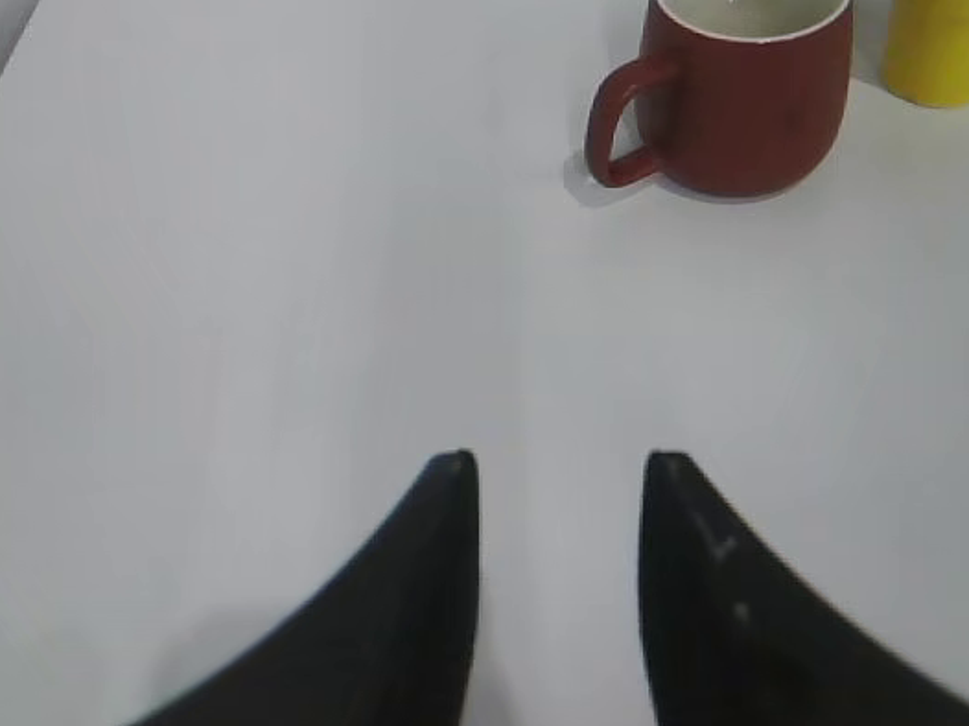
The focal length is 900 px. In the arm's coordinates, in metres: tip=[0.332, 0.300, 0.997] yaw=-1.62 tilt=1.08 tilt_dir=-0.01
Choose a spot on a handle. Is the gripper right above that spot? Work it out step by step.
Handle: pixel (654, 70)
Where the gripper would land: below the image
Error right in the image ≈ 0.035 m
Error up in the image ≈ 0.240 m
Image right, in the arm's axes = (cos(yaw), sin(yaw)) = (cos(-1.62), sin(-1.62)) = (-0.049, -0.999)
Image up, in the arm's axes = (-sin(yaw), cos(yaw)) = (0.999, -0.049)
Move = error right * image right + error up * image up = 0.035 * (-0.049, -0.999) + 0.240 * (0.999, -0.049) = (0.238, -0.047) m
Goal = tip + move = (0.332, 0.300) + (0.238, -0.047) = (0.570, 0.253) m
Length of the move = sqrt(0.238^2 + (-0.047)^2) = 0.243 m
Lined up (within 0.02 m)? 0.243 >= 0.02, so no
